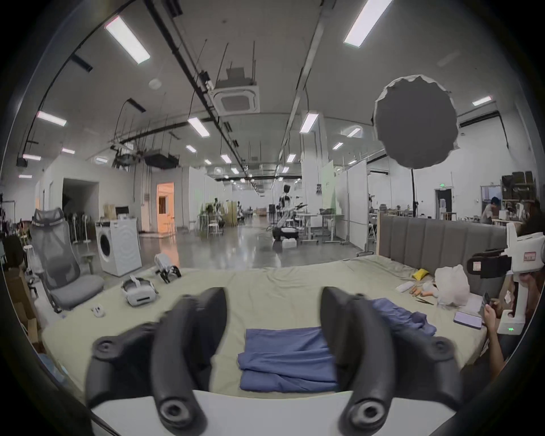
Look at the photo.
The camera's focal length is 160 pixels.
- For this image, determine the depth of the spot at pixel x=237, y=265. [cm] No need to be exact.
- 265 centimetres
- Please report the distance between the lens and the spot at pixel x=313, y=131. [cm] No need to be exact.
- 618 centimetres
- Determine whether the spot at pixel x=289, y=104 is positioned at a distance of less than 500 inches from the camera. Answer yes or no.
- yes
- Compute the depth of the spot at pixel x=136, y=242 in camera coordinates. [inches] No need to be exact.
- 79 inches
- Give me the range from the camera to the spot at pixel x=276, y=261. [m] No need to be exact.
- 2.79 metres
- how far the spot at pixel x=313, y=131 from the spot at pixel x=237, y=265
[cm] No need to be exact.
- 622 centimetres
